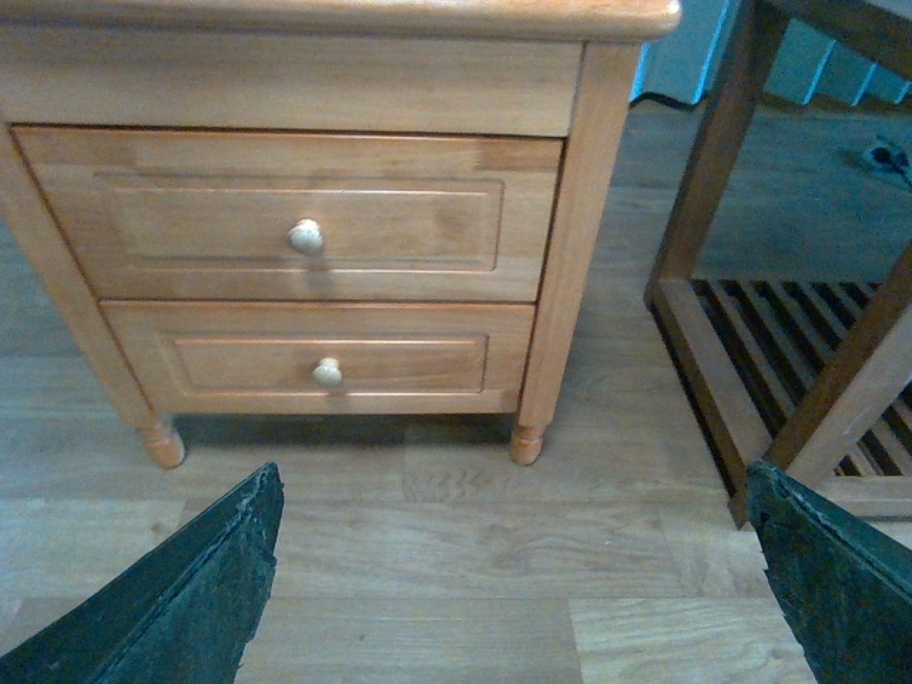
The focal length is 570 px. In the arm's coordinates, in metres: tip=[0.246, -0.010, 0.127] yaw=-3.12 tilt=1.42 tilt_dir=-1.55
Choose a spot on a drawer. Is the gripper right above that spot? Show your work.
Drawer: at (168, 214)
Where the gripper would land: below the image
Offset right in the image ≈ -0.219 m
Offset up in the image ≈ 0.317 m
Image right, in the arm's axes = (cos(yaw), sin(yaw)) = (cos(-3.12), sin(-3.12)) = (-1.000, -0.022)
Image up, in the arm's axes = (-sin(yaw), cos(yaw)) = (0.022, -1.000)
Move = offset right × image right + offset up × image up = -0.219 × (-1.000, -0.022) + 0.317 × (0.022, -1.000) = (0.226, -0.312) m
Goal = tip + move = (0.246, -0.010) + (0.226, -0.312) = (0.472, -0.322) m
Distance to move = √(0.226² + (-0.312)²) = 0.385 m
Lined up (within 0.02 m)? 0.385 ≥ 0.02, so no
